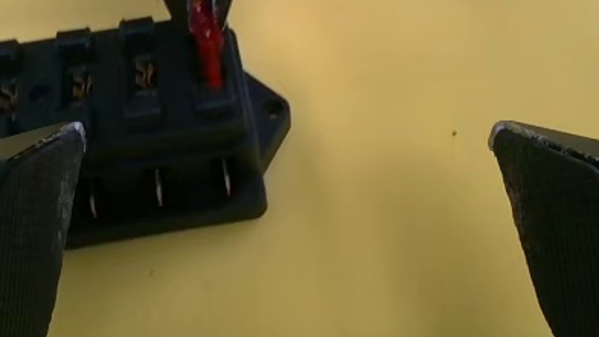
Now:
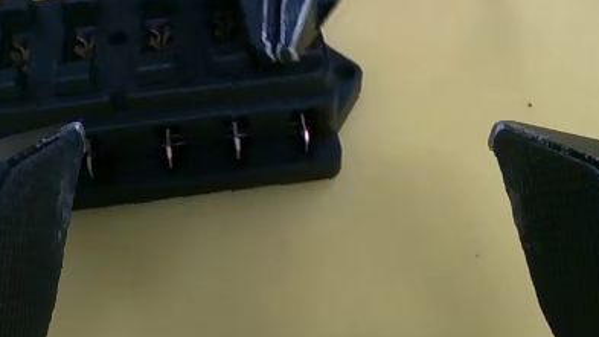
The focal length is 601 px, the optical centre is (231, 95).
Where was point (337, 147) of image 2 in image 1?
[261, 187]
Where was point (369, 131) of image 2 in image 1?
[296, 169]
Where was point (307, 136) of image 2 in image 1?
[227, 181]
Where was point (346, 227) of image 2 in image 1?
[269, 269]
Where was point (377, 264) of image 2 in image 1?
[296, 307]
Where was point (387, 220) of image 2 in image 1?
[309, 261]
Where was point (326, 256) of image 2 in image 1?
[248, 300]
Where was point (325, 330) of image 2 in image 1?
out of view
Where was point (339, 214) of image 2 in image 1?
[262, 255]
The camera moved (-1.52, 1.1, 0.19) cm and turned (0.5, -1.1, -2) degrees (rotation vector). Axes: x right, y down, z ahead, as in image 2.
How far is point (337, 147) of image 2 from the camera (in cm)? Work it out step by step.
Same point in image 1: (261, 187)
Lens distortion: small
With the camera's turn undone = (261, 187) rotated by (-0.5, 1.1, 2) degrees = (269, 194)
Parallax in x = 269 - 337 = -68 px
Pixels from centre = 269 - 231 = 38 px
Depth = (focal length · move right - pixels from centre · move ahead) / parallax = (601 · (-1.52) - 38 · 0.19) / (-68) = (-913.52 - 7.22) / (-68) = -920.74 / (-68) = 13.5 cm
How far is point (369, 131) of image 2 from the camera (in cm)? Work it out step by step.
Same point in image 1: (296, 169)
Lens distortion: small
With the camera's turn undone = (296, 169) rotated by (-0.5, 1.1, 2) degrees = (305, 177)
Parallax in x = 305 - 369 = -64 px
Pixels from centre = 305 - 231 = 74 px
Depth = (focal length · move right - pixels from centre · move ahead) / parallax = (601 · (-1.52) - 74 · 0.19) / (-64) = (-913.52 - 14.06) / (-64) = -927.58 / (-64) = 14.5 cm
